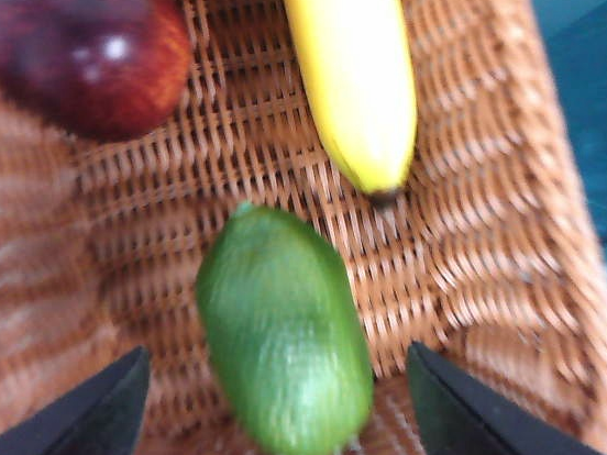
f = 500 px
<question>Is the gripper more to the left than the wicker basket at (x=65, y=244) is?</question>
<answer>No</answer>
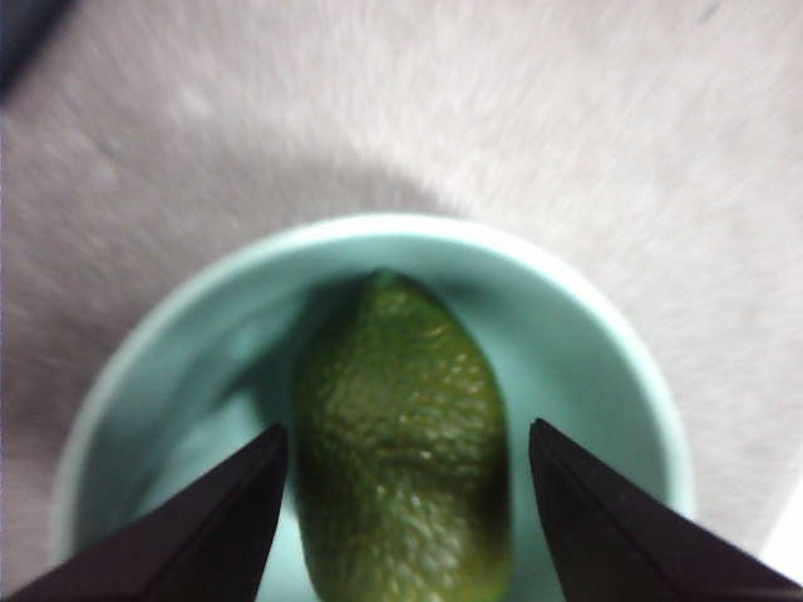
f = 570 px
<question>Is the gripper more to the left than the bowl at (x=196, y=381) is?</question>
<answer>No</answer>
